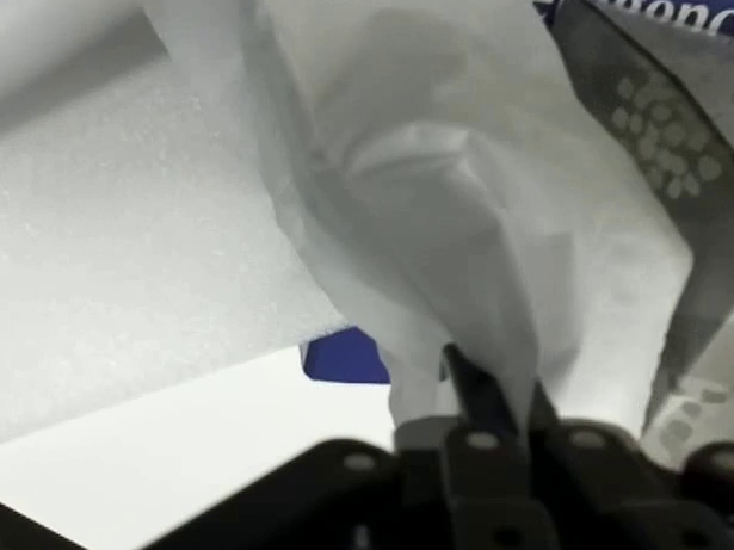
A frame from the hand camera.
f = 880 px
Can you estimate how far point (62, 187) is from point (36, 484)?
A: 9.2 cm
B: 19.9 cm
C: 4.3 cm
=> B
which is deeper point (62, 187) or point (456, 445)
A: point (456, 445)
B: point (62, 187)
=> B
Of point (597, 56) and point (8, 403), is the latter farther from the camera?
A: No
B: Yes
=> B
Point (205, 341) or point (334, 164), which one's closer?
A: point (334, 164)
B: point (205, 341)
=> A
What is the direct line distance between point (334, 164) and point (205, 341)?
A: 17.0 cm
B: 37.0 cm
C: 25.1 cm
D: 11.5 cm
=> A
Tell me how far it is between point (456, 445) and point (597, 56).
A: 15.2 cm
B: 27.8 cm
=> A
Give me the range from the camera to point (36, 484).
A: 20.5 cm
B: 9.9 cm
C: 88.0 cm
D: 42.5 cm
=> D
